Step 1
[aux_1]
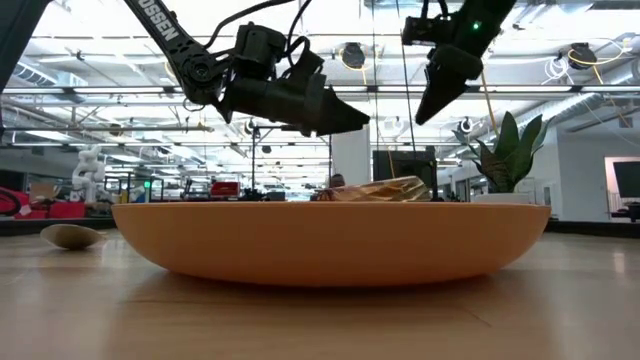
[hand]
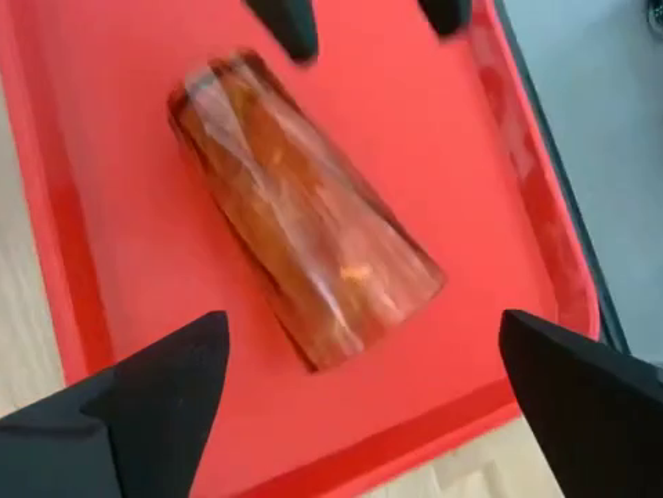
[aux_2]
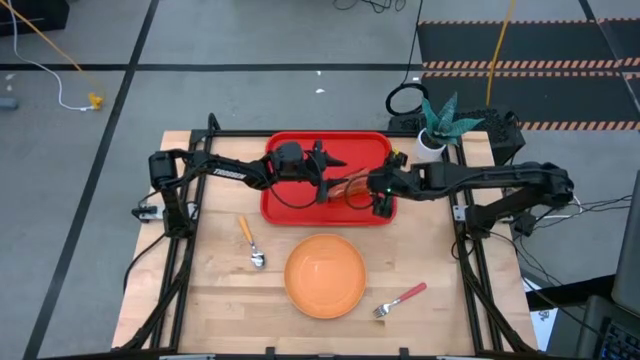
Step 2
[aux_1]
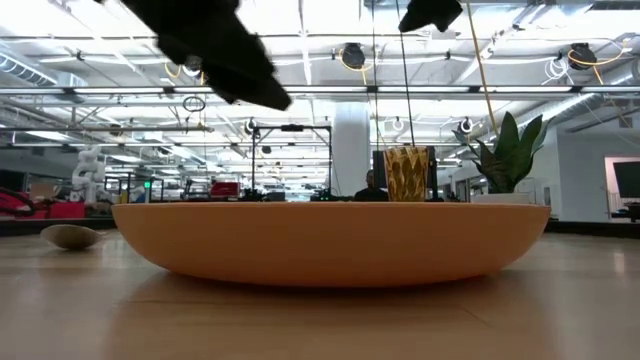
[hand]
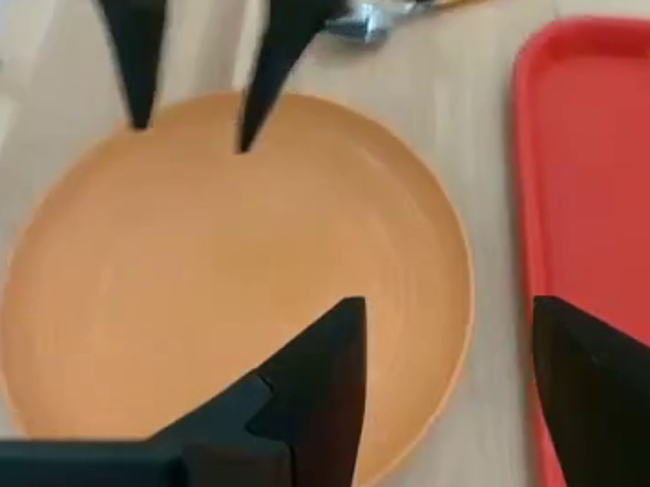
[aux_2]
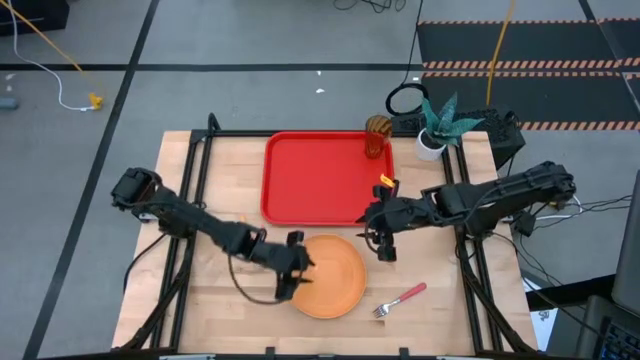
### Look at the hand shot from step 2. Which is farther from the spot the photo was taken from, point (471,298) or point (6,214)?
Point (6,214)

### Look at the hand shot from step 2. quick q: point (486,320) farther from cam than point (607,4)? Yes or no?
No

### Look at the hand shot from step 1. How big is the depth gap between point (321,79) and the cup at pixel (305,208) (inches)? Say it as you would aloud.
Four inches

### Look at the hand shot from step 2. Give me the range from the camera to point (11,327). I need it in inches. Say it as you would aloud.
Twelve inches

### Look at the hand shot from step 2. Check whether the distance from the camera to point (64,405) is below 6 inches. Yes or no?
No

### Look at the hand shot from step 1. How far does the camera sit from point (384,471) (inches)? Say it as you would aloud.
Ten inches

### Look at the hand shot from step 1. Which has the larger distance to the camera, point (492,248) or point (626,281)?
Point (626,281)

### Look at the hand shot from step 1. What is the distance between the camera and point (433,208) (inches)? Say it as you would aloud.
Thirteen inches

